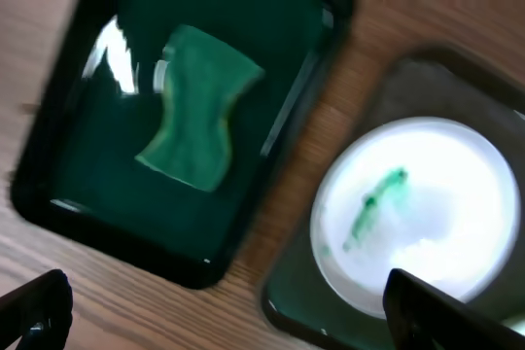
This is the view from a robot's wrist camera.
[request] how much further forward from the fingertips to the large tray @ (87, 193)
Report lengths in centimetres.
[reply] The large tray @ (87, 193) is 17.8 centimetres ahead.
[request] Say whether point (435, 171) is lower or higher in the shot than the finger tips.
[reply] Point (435, 171) is higher in the shot.
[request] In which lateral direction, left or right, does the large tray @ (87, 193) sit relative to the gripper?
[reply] Left for the large tray @ (87, 193).
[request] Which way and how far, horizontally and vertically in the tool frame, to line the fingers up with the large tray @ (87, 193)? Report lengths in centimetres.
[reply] Move 12.7 centimetres to the left and 6.8 centimetres down.
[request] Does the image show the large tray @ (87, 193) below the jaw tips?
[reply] No.
